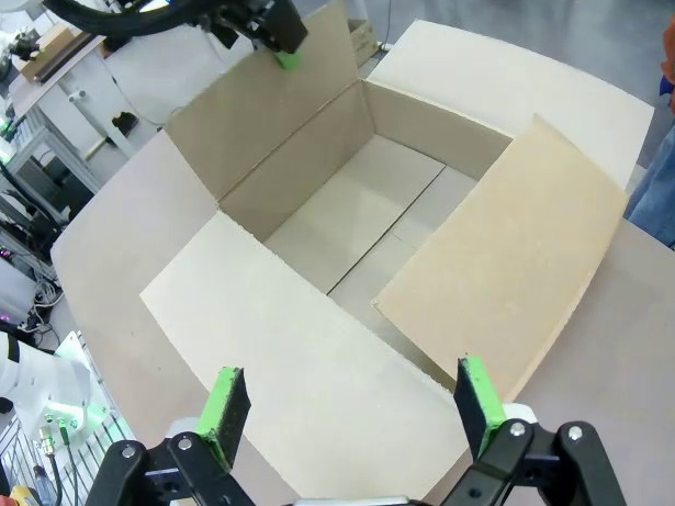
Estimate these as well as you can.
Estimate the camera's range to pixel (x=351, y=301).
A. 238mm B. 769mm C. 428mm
C
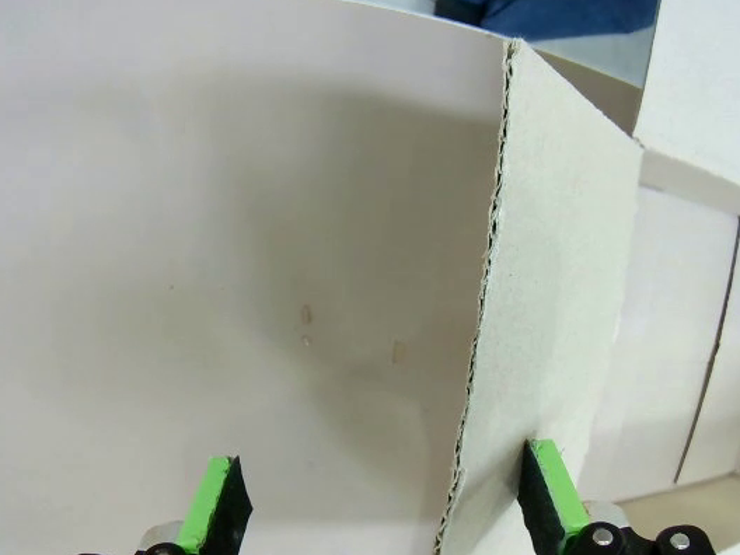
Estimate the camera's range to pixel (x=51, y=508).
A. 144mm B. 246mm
B
